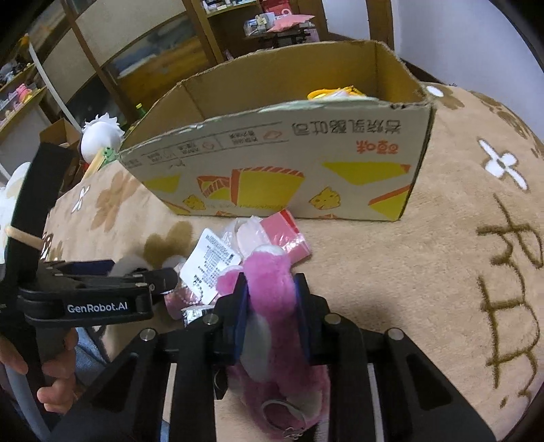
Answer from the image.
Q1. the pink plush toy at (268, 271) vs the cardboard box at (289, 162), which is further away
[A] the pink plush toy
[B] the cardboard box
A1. B

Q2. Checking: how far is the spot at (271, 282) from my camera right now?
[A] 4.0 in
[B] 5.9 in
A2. A

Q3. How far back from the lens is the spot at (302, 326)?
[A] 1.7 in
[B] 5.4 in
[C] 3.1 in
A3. C

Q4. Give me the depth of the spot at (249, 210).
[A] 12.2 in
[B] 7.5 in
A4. B

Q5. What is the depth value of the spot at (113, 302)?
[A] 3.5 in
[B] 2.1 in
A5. A

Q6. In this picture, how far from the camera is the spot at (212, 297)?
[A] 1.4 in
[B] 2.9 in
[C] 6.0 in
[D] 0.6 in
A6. C

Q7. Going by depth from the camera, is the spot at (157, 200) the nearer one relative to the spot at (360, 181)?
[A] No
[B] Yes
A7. A

